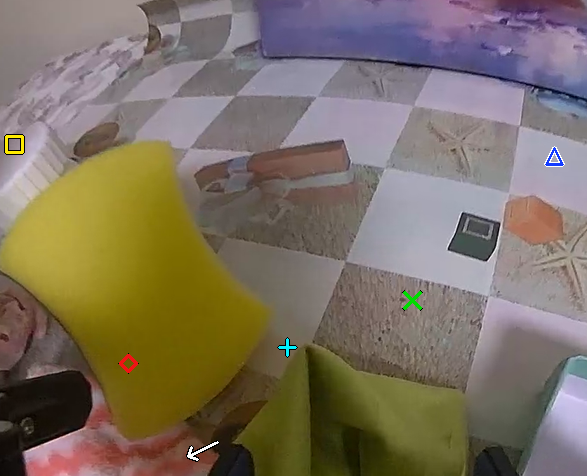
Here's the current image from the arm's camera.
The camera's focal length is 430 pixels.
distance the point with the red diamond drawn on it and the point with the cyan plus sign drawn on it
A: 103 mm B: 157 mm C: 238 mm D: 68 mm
D: 68 mm
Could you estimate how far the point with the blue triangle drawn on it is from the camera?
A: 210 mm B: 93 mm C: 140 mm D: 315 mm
A: 210 mm
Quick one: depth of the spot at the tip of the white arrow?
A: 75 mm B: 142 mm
B: 142 mm
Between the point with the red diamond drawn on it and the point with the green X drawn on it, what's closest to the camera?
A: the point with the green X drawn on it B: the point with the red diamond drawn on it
B: the point with the red diamond drawn on it
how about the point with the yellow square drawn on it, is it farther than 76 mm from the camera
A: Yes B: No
A: Yes
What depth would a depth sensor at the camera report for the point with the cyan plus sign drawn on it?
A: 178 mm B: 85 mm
A: 178 mm
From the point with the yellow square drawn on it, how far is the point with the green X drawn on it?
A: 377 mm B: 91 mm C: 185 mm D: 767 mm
C: 185 mm
